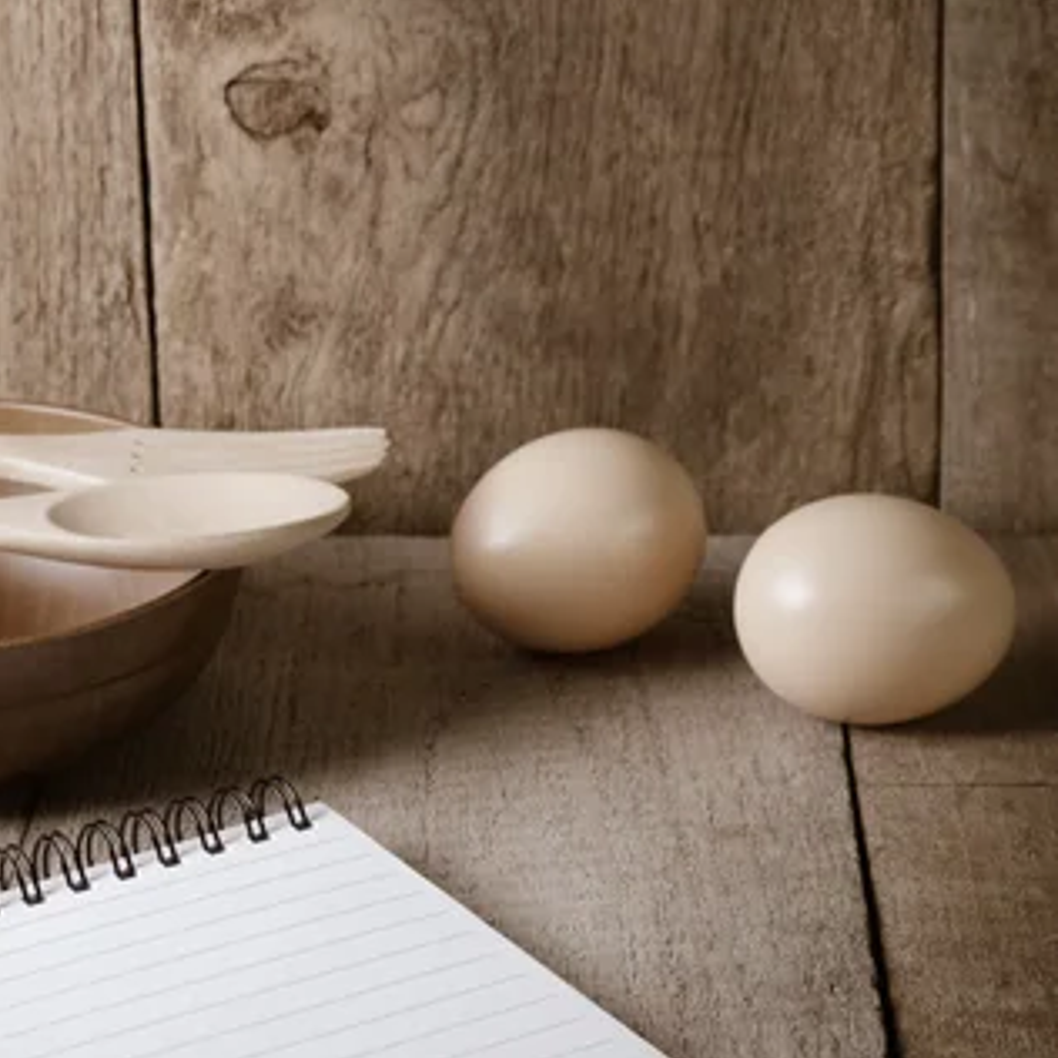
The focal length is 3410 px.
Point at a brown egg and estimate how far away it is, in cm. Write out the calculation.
Position in the image: (872, 611)
Endpoints: (734, 604), (1012, 614)
Apparent size = sqrt((1012 - 734)^2 + (614 - 604)^2) = 278 px
True size ≈ 5.5 cm
Depth = focal length * true size / apparent size = 3410 * 5.5 / 278 = 67.5 cm
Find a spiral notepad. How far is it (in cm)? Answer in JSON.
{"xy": [276, 1056], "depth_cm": 55.6}
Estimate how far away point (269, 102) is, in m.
0.78
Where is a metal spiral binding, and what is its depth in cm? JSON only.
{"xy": [68, 858], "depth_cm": 63.5}
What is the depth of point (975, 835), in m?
0.64
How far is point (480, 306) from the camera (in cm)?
79.0
